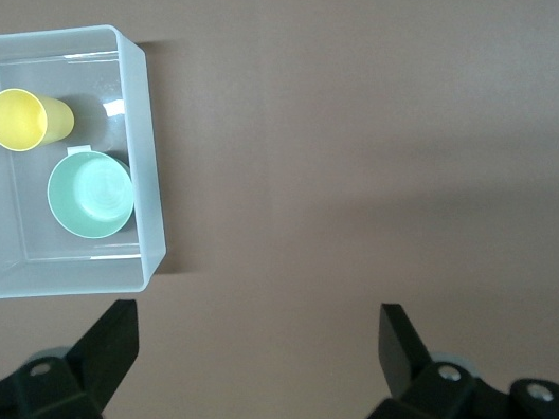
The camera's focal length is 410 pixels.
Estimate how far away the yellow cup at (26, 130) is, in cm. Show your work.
Physical size ≈ 7.8 cm
Opposite edges: (21, 150), (37, 94)
Size in the image = sqrt((37 - 21)^2 + (150 - 94)^2) = 58 px
Distance = focal length * physical size / size in the image = 410 * 7.8 / 58 = 55.1 cm
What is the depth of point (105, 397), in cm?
12.2
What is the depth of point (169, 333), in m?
0.618
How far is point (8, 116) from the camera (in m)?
0.527
